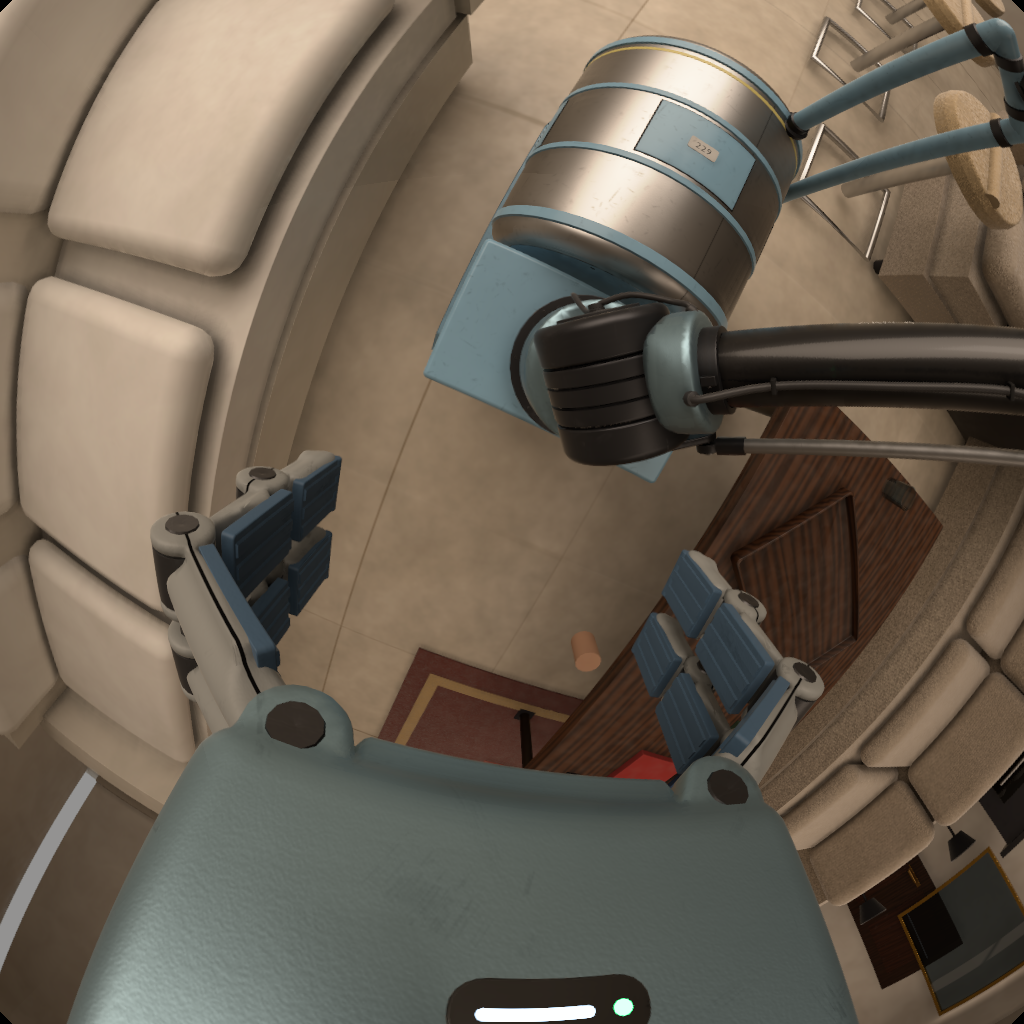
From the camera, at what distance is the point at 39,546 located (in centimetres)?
76.8

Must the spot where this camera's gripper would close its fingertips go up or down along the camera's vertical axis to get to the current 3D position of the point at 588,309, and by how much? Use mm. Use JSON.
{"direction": "up", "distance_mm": 220}

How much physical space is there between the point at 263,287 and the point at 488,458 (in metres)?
0.783

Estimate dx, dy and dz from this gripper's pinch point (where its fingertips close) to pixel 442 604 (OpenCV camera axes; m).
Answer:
(-0.237, 0.302, 1.310)

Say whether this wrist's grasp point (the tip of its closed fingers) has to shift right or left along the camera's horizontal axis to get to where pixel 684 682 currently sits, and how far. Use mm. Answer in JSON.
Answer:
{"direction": "right", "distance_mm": 58}

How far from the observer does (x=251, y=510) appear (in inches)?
3.40

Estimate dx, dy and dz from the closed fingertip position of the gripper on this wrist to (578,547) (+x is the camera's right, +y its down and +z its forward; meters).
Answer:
(0.219, 0.097, 1.237)

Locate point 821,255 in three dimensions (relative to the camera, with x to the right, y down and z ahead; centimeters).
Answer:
(104.0, -86.2, 100.4)

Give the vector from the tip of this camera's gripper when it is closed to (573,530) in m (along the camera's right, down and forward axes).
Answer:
(0.199, 0.041, 1.214)

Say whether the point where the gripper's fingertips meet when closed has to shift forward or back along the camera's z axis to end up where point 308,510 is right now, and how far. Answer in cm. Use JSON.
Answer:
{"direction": "back", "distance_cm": 3.4}

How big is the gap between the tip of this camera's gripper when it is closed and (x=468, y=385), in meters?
0.498

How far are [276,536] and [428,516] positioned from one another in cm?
125.2

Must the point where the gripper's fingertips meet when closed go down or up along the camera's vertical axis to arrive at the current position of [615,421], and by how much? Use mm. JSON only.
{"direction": "up", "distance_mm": 95}

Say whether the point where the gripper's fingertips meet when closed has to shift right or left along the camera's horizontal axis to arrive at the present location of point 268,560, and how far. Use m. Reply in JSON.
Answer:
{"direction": "left", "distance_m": 0.056}

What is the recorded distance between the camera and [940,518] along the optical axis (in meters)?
1.275

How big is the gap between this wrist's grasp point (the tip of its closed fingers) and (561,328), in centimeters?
25.8

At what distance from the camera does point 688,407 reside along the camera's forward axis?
12.28 inches

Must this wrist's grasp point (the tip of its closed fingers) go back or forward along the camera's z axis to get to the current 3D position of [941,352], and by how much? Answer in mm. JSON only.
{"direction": "forward", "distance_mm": 26}

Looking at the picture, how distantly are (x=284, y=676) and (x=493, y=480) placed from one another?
127.1cm

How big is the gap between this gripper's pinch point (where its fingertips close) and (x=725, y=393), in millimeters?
238
